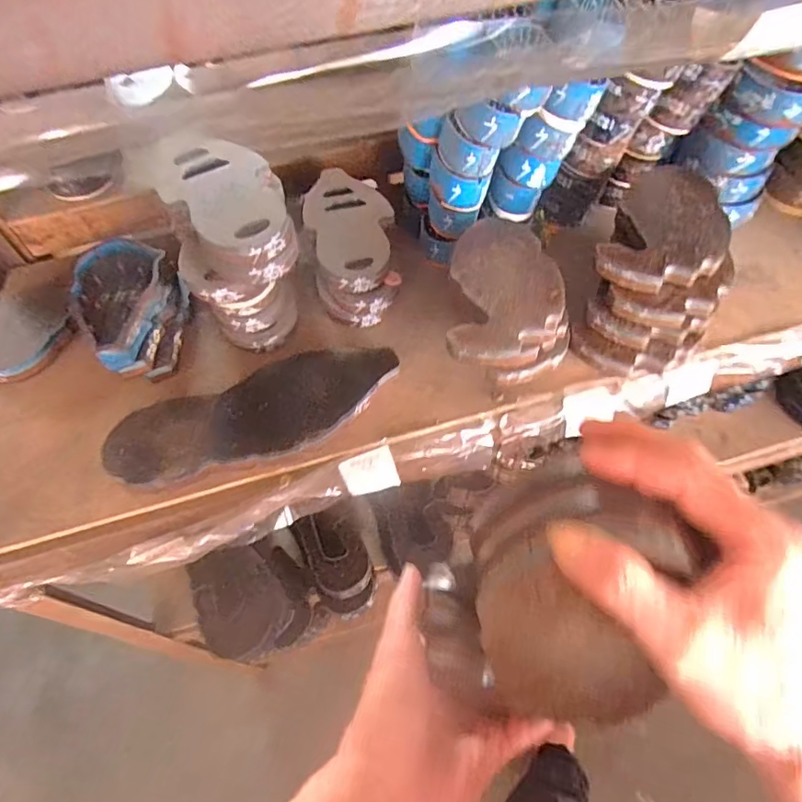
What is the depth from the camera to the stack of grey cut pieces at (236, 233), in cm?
56.4
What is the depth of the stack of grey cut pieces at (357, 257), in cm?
59.6
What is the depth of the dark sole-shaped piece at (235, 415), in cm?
51.0
